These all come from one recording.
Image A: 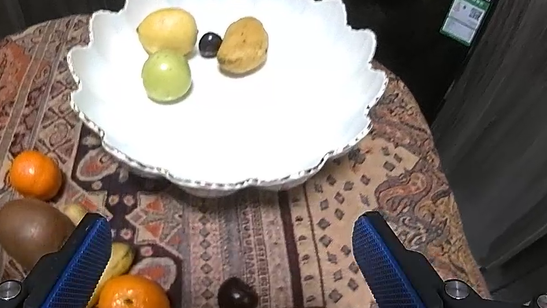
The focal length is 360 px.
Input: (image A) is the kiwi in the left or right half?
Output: left
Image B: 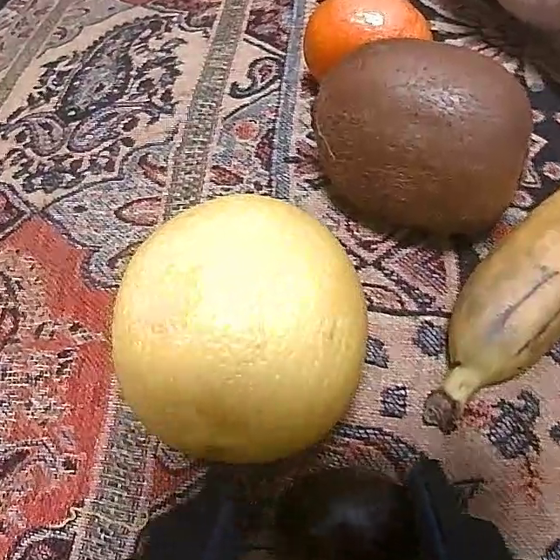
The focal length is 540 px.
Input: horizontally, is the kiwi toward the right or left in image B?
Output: right
